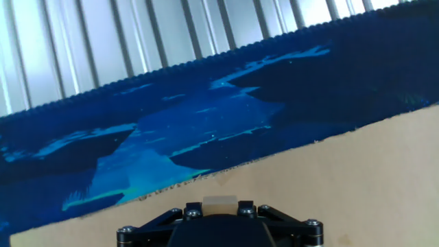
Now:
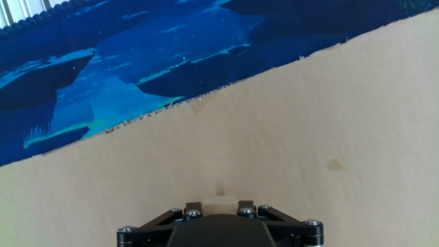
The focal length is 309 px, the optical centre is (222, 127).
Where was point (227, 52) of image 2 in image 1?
[250, 132]
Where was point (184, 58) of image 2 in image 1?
[212, 136]
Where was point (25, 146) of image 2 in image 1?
[63, 208]
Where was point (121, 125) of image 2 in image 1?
[153, 194]
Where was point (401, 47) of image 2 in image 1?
[403, 137]
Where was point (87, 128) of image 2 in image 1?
[122, 195]
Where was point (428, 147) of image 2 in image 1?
[428, 227]
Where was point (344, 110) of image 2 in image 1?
[354, 190]
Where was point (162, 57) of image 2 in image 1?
[193, 134]
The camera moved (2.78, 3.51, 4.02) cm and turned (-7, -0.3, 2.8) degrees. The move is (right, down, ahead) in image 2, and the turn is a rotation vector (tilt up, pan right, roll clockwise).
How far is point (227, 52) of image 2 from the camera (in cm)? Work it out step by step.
In image 1: (250, 132)
Lens distortion: small
With the camera's turn undone = (250, 132) rotated by (7, 0.3, -2.8) degrees = (251, 93)
Parallax in y = 93 - 52 = 41 px
Pixels from centre = 93 - 127 = -34 px
Depth = (focal length * move down - pixels from centre * move ahead) / parallax = (309 * 3.51 - (-34) * 4.02) / 41 = (1084.59 - (-136.68)) / 41 = 1221.27 / 41 = 29.8 cm
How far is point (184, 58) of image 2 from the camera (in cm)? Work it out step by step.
In image 1: (212, 136)
Lens distortion: small
With the camera's turn undone = (212, 136) rotated by (7, 0.3, -2.8) degrees = (213, 99)
Parallax in y = 99 - 58 = 41 px
Pixels from centre = 99 - 127 = -28 px
Depth = (focal length * move down - pixels from centre * move ahead) / parallax = (309 * 3.51 - (-28) * 4.02) / 41 = (1084.59 - (-112.56)) / 41 = 1197.15 / 41 = 29.2 cm
